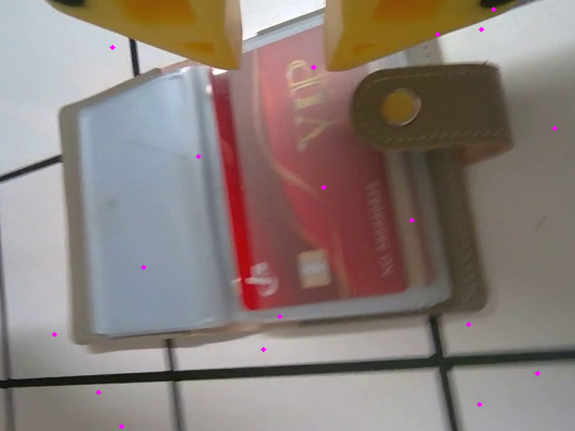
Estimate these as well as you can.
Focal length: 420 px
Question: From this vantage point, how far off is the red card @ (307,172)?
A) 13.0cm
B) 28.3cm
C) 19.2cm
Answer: A)

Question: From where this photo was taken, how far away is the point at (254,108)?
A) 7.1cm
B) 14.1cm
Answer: B)

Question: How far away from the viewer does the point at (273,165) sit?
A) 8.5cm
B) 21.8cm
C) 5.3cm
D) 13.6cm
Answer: D)

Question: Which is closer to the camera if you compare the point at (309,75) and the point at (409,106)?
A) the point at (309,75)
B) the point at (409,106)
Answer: B)

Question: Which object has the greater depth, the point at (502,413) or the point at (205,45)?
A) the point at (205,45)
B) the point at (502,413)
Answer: B)

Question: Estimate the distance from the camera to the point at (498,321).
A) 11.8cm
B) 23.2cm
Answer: A)

